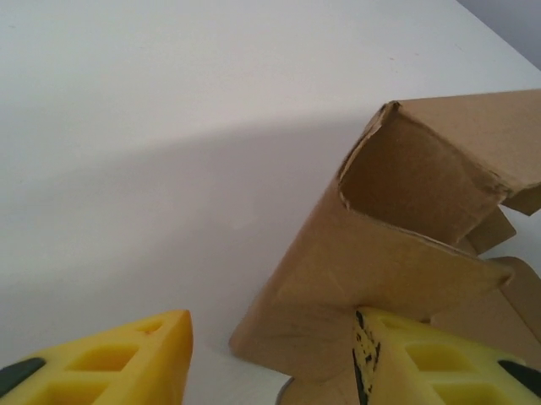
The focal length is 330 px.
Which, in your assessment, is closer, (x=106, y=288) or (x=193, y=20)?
(x=106, y=288)

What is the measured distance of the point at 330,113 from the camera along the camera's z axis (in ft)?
0.84

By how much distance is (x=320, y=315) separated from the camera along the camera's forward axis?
3.98 inches

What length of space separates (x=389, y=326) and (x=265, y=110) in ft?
0.60

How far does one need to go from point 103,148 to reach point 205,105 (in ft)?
0.23

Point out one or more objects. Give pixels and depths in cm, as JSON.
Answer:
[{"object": "paper box", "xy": [397, 212], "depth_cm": 8.5}]

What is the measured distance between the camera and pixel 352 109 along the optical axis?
270 millimetres

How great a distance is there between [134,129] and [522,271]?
0.888ft

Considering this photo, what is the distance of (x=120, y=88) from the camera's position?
0.647 ft

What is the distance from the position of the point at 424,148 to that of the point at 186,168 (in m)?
0.14

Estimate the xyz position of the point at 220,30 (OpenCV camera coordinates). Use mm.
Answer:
(-38, -139, 266)

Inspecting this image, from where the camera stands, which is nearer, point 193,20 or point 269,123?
point 269,123

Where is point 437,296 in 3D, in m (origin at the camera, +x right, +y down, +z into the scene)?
(0.044, 0.024, 0.085)

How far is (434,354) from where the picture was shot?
2.82 inches

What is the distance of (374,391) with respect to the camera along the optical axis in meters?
0.07

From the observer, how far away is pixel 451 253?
7.3cm

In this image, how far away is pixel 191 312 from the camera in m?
0.14

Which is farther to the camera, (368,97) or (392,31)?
(392,31)
